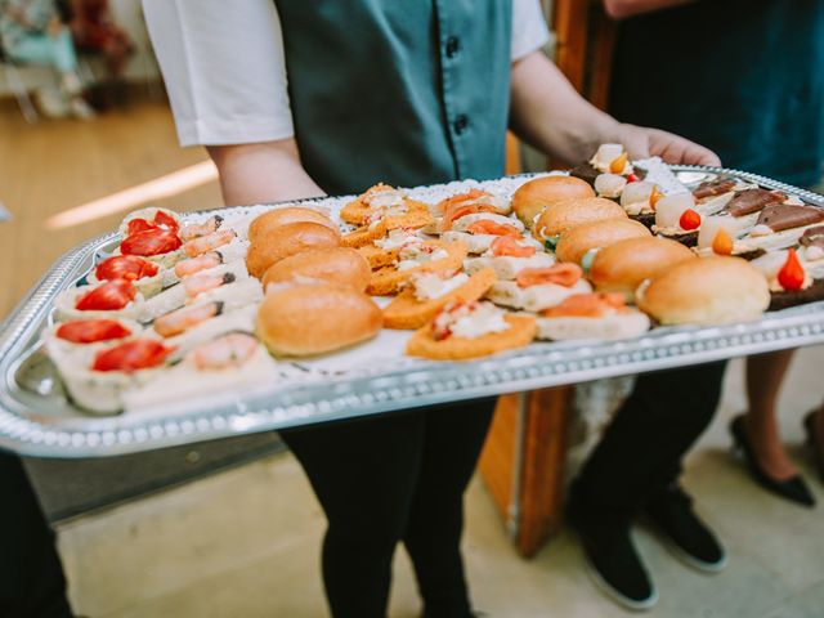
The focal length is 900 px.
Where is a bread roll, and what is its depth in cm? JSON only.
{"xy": [706, 292], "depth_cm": 53.6}
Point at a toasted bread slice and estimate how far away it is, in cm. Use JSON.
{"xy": [473, 345], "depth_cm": 51.9}
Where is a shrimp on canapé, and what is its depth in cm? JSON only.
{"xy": [186, 318], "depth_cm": 54.7}
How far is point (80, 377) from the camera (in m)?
0.49
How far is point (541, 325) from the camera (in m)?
0.53
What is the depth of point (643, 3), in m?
0.77
